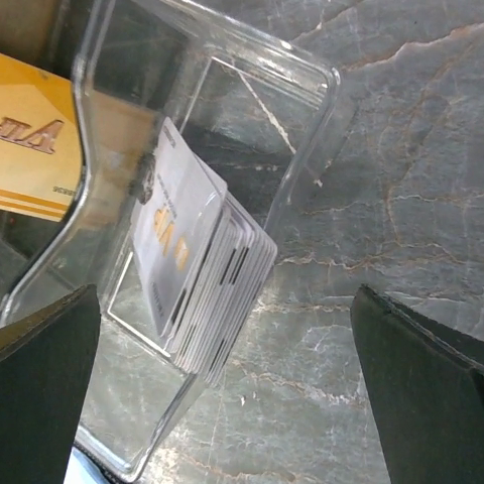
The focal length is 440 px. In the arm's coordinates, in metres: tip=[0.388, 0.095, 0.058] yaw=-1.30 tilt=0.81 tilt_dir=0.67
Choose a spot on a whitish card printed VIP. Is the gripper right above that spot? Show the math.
Whitish card printed VIP: pixel (176, 216)
Spot straight below the gripper: (225, 292)
Gap right in the picture ≈ -0.020 m
Gap up in the picture ≈ 0.025 m
Picture right, in the arm's axes = (cos(yaw), sin(yaw)) = (cos(-1.30), sin(-1.30)) = (0.267, -0.964)
Picture up, in the arm's axes = (-sin(yaw), cos(yaw)) = (0.964, 0.267)
Move = gap right × picture right + gap up × picture up = -0.020 × (0.267, -0.964) + 0.025 × (0.964, 0.267) = (0.019, 0.026) m
Target = tip + move = (0.388, 0.095) + (0.019, 0.026) = (0.407, 0.121) m
Distance to move = √(0.019² + 0.026²) = 0.032 m
Lined up (within 0.02 m)? 0.032 ≥ 0.02, so no
